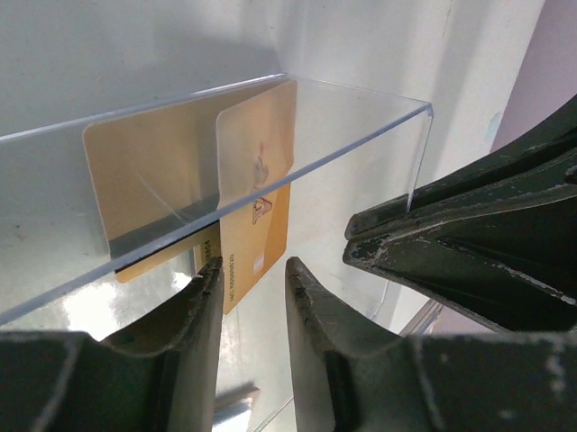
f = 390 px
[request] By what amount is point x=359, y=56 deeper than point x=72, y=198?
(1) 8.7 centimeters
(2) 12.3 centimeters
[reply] 1
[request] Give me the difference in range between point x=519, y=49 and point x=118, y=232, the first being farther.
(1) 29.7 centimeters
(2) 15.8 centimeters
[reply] 1
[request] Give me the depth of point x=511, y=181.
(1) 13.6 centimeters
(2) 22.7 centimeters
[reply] 1
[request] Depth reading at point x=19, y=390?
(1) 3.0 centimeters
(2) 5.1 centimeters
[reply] 1
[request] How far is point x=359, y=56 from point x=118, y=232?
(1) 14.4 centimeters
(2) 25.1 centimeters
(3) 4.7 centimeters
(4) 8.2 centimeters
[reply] 1
